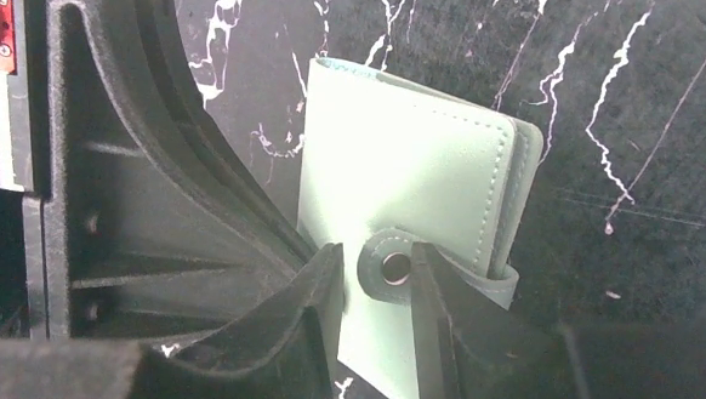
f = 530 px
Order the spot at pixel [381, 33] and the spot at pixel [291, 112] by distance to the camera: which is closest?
the spot at pixel [381, 33]
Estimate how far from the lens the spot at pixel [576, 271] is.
13.7 centimetres
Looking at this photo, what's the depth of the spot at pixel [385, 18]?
16.1 centimetres
